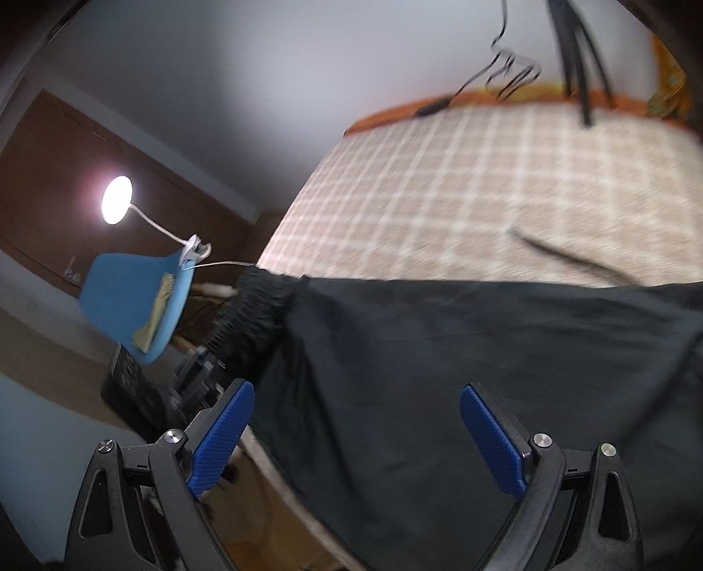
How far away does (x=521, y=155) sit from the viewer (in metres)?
0.22

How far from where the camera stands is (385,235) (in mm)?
296

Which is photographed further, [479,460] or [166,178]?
[166,178]

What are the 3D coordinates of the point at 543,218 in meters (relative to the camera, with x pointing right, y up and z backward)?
(0.161, 0.070, -0.184)

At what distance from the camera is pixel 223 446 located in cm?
8.0

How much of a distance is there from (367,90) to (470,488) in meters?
0.60

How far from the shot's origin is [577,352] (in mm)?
124

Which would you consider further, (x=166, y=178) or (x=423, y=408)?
(x=166, y=178)

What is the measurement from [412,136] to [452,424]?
37.3cm

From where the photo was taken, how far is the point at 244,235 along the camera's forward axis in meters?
1.61

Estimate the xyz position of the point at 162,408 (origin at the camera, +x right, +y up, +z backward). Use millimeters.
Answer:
(-211, -118, -225)

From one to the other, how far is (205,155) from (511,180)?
136.3 centimetres

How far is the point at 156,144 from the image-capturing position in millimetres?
1053

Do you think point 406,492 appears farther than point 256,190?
No

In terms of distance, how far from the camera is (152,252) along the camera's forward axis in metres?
1.18

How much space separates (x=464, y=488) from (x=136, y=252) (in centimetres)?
164.7

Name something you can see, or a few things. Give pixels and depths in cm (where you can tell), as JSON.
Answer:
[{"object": "blue chair", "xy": [136, 303], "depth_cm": 78.5}, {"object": "dark strap", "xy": [563, 255], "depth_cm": 16.4}, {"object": "pants", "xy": [440, 352], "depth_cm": 19.2}, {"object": "waistband", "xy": [259, 299]}, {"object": "clip lamp", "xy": [117, 207]}]

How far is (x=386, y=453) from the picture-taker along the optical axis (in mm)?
183
